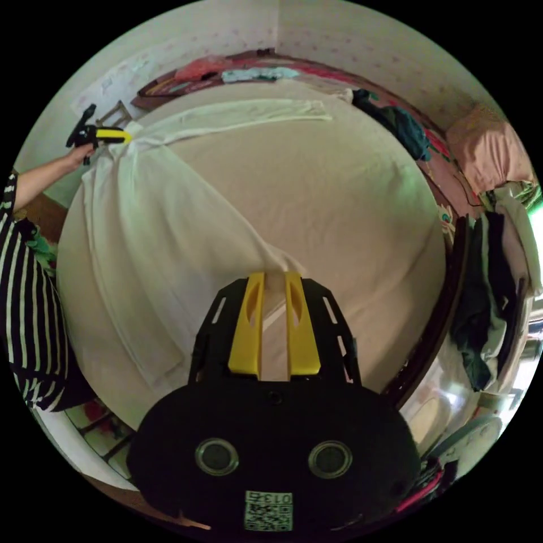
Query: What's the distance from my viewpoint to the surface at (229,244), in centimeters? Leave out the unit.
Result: 17.8
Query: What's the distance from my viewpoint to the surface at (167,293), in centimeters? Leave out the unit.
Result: 16.9
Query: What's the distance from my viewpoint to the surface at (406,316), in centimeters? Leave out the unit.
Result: 17.1
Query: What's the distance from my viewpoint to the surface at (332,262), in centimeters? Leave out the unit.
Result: 18.1
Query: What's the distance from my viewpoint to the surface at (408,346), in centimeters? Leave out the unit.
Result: 16.4
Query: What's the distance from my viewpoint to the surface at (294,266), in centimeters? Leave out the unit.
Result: 17.6
